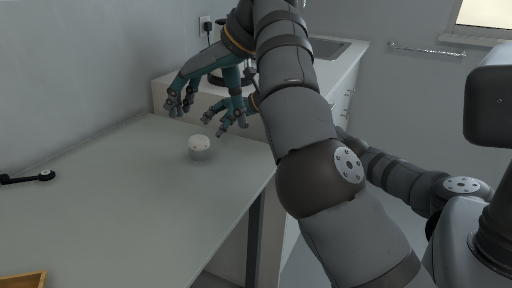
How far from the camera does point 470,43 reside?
6.181ft

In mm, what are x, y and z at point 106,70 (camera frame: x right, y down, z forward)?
(-469, -231, 1026)

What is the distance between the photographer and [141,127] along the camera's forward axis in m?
1.119

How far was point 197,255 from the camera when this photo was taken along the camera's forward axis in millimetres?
642

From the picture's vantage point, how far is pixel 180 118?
1.236 m

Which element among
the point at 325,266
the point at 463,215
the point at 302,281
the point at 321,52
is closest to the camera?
the point at 325,266

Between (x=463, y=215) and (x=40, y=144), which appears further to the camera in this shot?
(x=40, y=144)

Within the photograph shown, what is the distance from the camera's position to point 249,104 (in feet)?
2.945

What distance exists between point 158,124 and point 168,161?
256 mm

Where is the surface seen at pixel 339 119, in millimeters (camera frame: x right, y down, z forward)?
(501, -147, 1963)

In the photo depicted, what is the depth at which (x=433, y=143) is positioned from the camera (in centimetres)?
225.9

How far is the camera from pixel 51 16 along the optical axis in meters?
0.829

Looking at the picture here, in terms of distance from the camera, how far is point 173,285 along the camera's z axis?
580 mm

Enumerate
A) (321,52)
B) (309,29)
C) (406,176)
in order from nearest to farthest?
(406,176), (321,52), (309,29)

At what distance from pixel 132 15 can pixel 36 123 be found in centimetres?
45.5

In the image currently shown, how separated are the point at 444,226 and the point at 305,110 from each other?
27.1 centimetres

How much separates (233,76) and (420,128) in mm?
2102

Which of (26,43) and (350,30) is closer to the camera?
(26,43)

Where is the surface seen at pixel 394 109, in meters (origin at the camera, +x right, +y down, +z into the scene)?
(0.963, -0.240, 2.272)

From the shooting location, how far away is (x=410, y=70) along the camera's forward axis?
6.981 feet

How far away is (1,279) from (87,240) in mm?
146

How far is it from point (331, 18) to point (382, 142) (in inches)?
37.69

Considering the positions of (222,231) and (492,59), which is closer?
(492,59)
